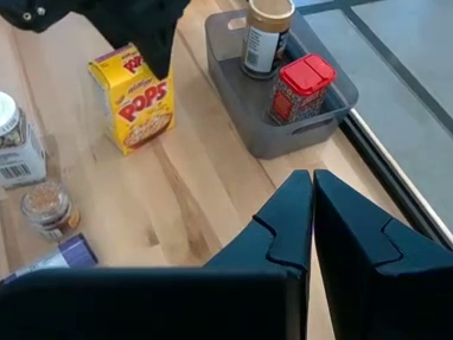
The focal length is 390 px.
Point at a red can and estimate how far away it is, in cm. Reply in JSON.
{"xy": [306, 77], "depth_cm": 46.3}
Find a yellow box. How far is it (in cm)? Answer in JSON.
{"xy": [135, 96], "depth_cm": 38.9}
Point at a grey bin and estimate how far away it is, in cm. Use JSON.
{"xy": [273, 139], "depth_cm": 44.5}
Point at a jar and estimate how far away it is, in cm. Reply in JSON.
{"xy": [49, 210], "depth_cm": 34.4}
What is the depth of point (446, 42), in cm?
222.0
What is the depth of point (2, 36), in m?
0.519
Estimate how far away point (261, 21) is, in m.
0.478
